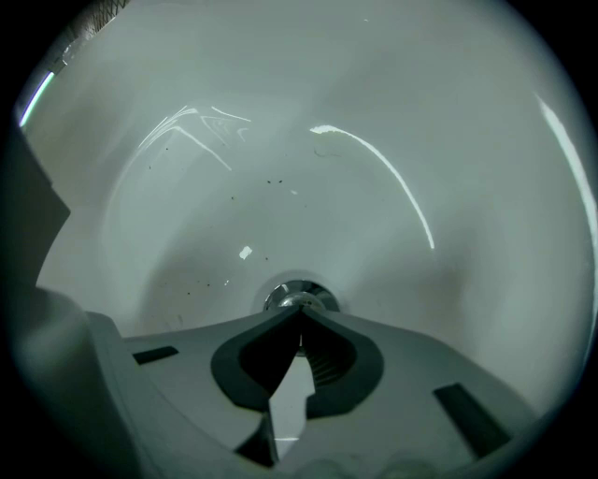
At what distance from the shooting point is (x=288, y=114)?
0.143 metres

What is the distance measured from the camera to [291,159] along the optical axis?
14.1cm

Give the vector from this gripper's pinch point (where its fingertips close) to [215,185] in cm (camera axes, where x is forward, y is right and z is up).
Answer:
(5.0, -9.9, 11.8)

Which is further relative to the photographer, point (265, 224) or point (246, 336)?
point (265, 224)

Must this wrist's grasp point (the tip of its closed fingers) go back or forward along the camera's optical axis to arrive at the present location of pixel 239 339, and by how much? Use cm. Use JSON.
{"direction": "back", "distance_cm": 5.0}

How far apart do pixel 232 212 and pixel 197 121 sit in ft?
0.781

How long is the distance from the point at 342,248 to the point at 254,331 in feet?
0.305

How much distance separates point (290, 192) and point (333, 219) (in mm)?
51

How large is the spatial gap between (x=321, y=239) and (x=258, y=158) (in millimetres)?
121

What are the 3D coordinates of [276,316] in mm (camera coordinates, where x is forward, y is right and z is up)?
(87, -16, -53)

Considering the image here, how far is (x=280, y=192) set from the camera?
0.141 metres

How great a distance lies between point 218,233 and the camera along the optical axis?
0.467 feet

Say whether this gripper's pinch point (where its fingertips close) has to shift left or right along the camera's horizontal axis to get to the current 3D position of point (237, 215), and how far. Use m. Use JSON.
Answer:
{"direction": "left", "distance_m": 0.060}

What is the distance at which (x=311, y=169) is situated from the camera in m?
0.133

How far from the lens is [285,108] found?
144 millimetres

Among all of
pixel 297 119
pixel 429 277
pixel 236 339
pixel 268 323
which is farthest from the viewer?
pixel 297 119

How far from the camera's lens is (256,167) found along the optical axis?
0.152 m

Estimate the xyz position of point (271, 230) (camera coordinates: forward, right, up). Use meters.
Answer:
(0.137, -0.028, 0.006)

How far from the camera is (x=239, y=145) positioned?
0.530 ft

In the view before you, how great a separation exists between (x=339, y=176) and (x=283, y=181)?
0.187ft

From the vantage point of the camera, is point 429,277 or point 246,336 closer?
point 246,336

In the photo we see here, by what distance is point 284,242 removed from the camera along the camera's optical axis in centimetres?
13.2

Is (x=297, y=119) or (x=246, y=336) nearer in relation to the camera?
(x=246, y=336)

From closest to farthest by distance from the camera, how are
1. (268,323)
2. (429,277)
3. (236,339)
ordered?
1. (236,339)
2. (268,323)
3. (429,277)

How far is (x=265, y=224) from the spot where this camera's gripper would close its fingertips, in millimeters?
78

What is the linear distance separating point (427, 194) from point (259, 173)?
180 millimetres

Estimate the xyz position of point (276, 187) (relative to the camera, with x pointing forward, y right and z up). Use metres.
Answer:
(0.143, -0.025, 0.052)
